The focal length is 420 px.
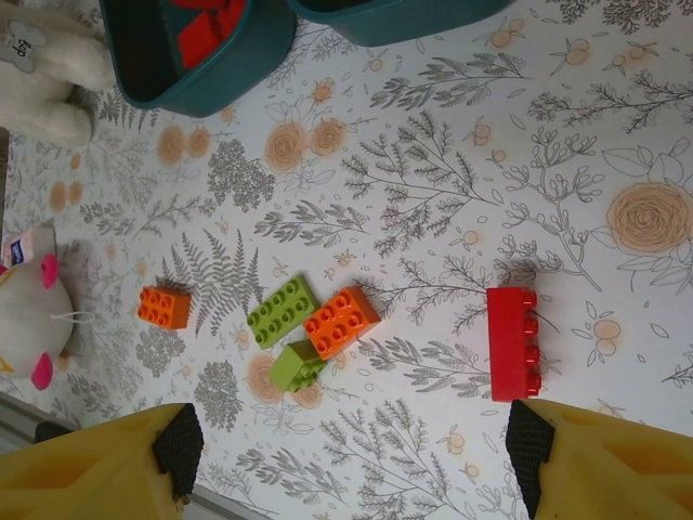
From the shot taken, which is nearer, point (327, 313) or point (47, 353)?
point (327, 313)

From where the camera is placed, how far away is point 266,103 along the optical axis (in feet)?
1.196

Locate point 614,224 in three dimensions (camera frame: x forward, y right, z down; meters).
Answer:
(0.237, 0.150, -0.020)

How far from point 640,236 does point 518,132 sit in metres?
0.092

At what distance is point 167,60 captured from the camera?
41.2cm

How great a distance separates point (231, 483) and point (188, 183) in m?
0.279

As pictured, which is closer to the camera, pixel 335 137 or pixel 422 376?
pixel 422 376

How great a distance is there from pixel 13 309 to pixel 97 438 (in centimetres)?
46.7

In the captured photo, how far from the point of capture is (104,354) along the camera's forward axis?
468 mm

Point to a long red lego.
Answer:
[511,342]

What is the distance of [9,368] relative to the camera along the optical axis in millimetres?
443

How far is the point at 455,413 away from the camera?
27.7 cm

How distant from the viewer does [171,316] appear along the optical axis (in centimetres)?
38.7

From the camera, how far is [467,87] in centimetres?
28.0

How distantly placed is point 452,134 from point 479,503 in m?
0.240

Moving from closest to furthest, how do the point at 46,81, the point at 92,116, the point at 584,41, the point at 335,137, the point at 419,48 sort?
the point at 584,41
the point at 419,48
the point at 335,137
the point at 46,81
the point at 92,116

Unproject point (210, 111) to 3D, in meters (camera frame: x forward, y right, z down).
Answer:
(0.378, -0.125, -0.134)

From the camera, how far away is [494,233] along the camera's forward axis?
0.269 m
